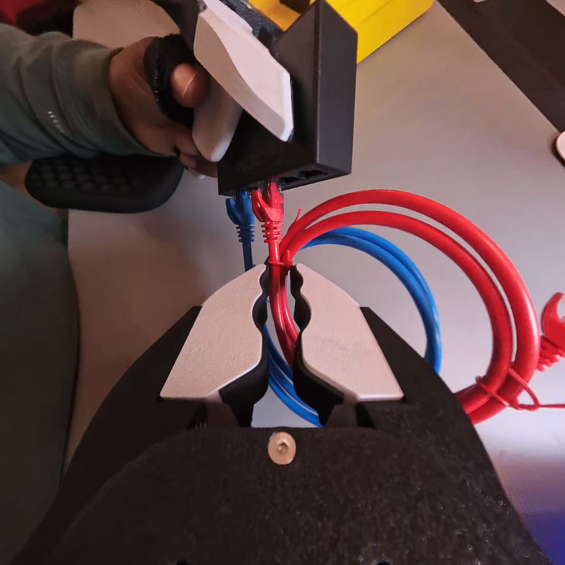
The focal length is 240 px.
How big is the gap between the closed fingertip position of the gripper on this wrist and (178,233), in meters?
0.162

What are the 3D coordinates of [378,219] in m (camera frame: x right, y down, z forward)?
(0.045, -0.030, 0.111)

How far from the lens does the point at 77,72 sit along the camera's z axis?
19.7cm

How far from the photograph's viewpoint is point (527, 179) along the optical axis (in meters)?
0.248

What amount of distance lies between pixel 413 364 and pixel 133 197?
0.952 feet

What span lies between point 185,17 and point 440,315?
25.2cm

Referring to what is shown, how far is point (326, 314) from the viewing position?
0.091 meters

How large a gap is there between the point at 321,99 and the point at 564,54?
47.2 centimetres

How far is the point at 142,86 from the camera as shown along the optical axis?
0.545 ft

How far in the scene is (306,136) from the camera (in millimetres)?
89

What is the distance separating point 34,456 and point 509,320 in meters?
0.301

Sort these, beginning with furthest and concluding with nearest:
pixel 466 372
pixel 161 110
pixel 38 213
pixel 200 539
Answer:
1. pixel 38 213
2. pixel 466 372
3. pixel 161 110
4. pixel 200 539

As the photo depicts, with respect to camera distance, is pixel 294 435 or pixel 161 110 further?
pixel 161 110

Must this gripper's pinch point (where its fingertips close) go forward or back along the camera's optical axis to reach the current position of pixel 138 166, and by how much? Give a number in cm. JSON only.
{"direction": "forward", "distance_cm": 11.7}

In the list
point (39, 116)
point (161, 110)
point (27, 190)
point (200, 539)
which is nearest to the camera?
point (200, 539)

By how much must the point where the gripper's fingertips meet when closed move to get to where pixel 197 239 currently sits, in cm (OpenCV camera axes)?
(-8.9, -3.7, 10.6)

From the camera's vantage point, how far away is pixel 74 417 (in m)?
0.200

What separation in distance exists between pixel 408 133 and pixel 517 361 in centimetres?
28.3

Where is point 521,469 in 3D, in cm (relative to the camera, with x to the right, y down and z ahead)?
(17.2, 13.5, 17.1)

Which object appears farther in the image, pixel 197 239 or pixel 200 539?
pixel 197 239

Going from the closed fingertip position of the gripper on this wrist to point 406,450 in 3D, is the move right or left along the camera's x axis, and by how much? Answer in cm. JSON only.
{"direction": "right", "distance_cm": 2.6}

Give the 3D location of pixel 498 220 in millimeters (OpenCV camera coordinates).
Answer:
(214, -61, 235)

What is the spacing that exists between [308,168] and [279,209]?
0.112 ft

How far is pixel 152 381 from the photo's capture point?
0.219ft

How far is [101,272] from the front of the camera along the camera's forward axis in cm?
24.4

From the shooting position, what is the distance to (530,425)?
0.179 m
